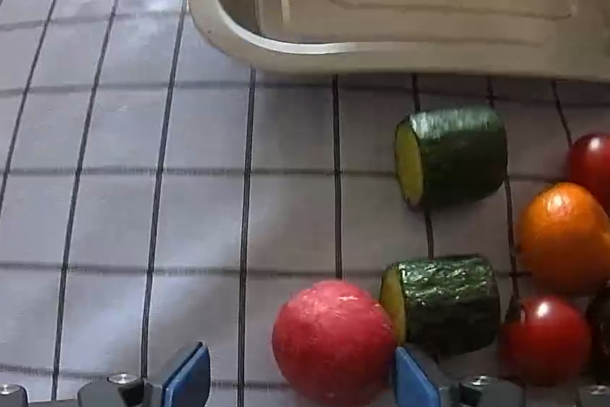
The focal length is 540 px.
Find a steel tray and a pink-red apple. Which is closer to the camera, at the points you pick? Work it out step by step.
Steel tray: pixel (227, 38), depth ≈ 19.5 cm
Pink-red apple: pixel (334, 343), depth ≈ 15.3 cm
Comparison: 15.3 < 19.5
Closer: pink-red apple
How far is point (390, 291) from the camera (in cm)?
18.4
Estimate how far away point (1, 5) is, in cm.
24.0
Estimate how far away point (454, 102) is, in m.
0.23
